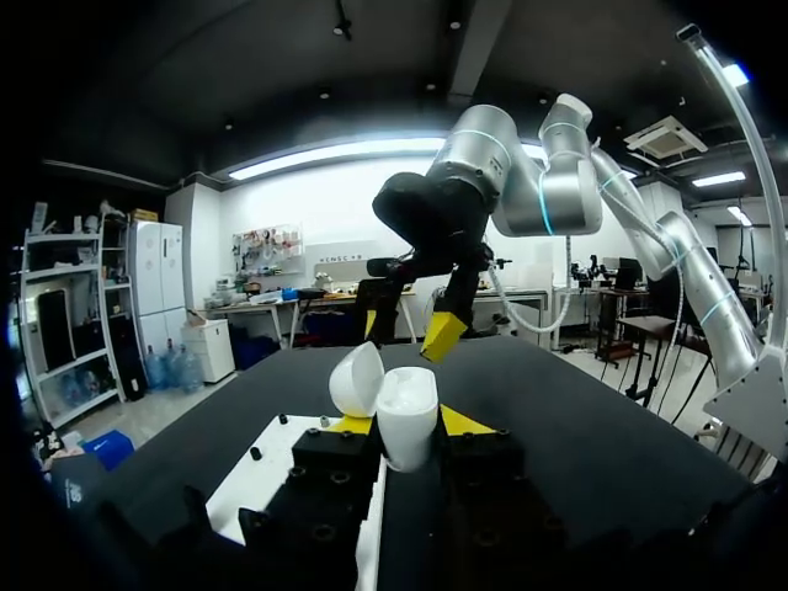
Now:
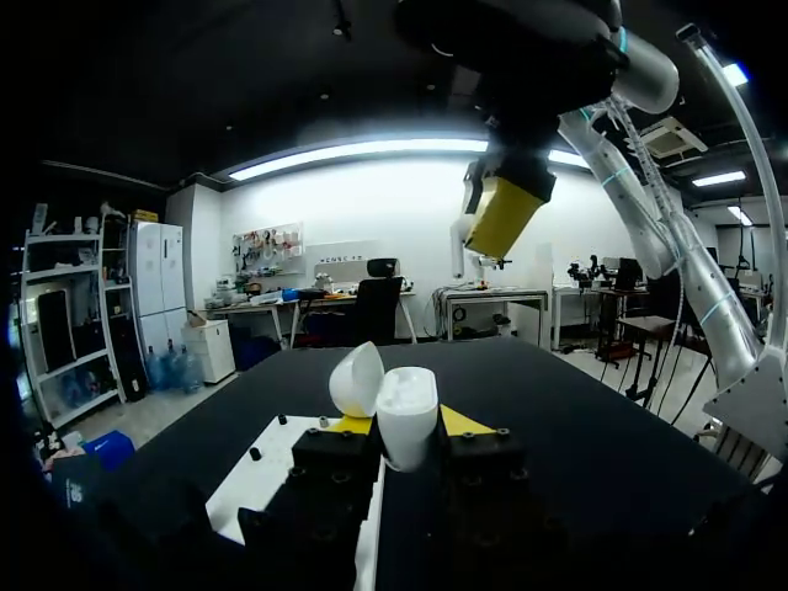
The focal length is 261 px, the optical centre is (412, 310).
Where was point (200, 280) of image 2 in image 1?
[199, 279]
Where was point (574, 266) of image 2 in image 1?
[574, 266]
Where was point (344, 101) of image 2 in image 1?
[344, 101]
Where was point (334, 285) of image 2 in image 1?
[333, 284]
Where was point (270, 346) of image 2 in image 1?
[269, 346]
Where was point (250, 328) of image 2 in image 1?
[249, 327]
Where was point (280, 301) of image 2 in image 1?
[279, 300]
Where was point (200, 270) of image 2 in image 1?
[199, 269]
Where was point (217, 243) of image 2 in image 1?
[216, 242]
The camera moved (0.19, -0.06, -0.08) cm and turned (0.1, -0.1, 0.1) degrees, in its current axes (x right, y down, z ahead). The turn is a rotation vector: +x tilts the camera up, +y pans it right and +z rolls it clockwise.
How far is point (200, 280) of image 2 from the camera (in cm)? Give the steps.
Match in image 1: (199, 279)
Lens distortion: too large to triangulate
Estimated depth ≈ 260.1 cm
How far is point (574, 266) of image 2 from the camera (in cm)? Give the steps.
Match in image 1: (574, 266)
Lens distortion: too large to triangulate
Estimated depth ≈ 260.2 cm
